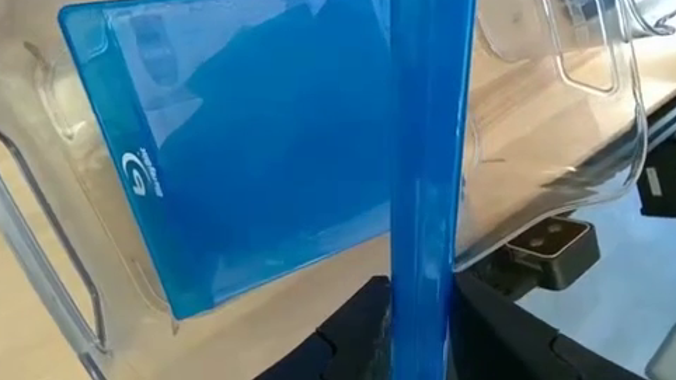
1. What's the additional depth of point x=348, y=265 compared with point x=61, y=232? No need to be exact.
Around 7 centimeters, I think.
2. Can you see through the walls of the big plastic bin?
Yes, they're clear
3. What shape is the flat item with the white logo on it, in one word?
Rectangular
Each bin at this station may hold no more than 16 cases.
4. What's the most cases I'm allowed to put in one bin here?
16 cases
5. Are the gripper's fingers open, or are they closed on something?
Closed on something
